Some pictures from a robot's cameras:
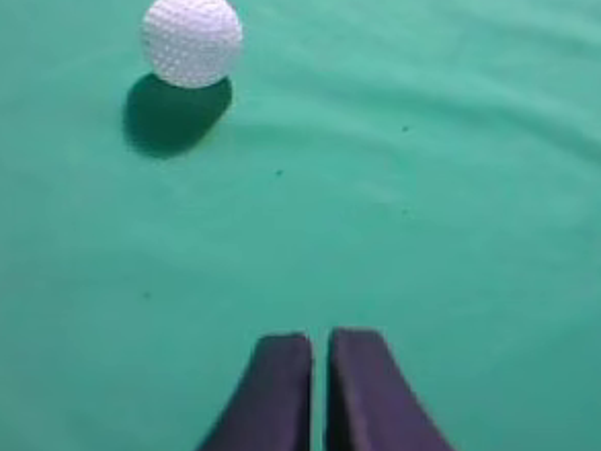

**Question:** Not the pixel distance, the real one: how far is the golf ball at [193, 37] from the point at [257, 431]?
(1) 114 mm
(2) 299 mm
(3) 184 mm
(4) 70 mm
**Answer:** 2

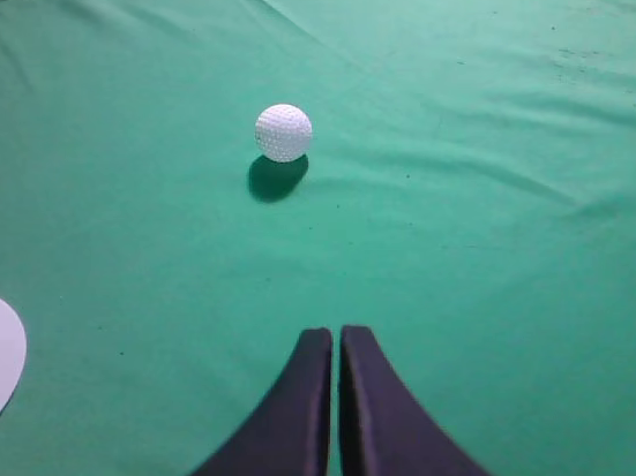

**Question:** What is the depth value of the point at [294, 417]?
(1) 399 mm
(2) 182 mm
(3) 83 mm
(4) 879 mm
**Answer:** 3

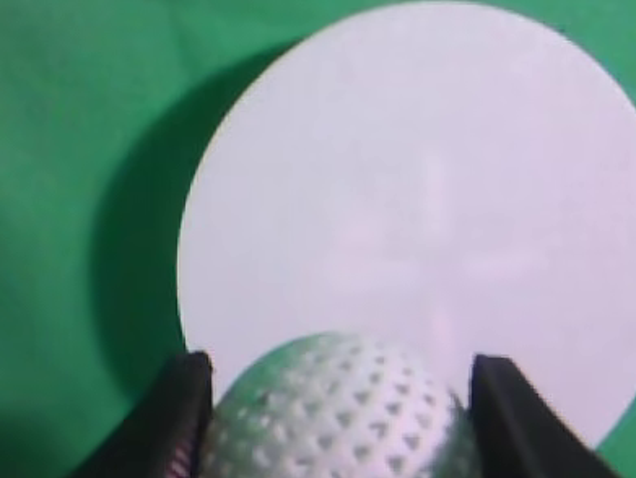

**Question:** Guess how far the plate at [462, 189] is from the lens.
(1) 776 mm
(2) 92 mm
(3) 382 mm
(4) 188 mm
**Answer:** 4

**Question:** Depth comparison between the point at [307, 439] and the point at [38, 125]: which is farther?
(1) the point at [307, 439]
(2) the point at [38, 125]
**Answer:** 2

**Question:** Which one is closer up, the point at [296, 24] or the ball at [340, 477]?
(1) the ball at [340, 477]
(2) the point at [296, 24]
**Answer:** 1

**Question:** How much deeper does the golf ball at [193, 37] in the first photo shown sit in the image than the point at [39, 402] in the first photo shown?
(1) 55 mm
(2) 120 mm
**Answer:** 1

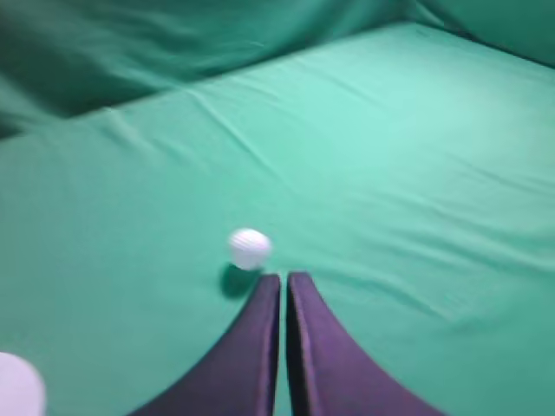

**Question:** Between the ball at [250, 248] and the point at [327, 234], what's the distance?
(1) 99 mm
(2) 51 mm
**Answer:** 1

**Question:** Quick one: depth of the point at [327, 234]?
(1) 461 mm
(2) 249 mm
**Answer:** 1

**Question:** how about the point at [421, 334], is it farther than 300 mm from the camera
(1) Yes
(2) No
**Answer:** 1

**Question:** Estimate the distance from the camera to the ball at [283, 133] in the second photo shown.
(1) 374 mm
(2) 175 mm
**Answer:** 1

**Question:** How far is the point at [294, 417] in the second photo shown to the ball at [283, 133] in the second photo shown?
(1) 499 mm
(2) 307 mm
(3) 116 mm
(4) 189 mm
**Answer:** 2

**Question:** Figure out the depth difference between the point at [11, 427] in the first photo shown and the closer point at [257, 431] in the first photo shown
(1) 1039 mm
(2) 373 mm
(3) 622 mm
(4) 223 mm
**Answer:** 4

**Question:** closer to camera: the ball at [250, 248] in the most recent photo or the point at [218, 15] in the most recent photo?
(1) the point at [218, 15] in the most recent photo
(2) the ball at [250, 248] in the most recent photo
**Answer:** 2

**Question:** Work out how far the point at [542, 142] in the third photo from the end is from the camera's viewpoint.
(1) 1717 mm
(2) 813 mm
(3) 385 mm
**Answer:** 3

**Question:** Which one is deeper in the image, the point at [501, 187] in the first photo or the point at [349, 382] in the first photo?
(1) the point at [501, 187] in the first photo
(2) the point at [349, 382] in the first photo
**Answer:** 1

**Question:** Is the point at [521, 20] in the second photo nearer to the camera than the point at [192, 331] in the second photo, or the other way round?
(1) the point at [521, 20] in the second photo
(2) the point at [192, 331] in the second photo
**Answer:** 2

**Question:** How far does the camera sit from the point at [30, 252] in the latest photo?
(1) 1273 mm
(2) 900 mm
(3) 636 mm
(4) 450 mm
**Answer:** 4

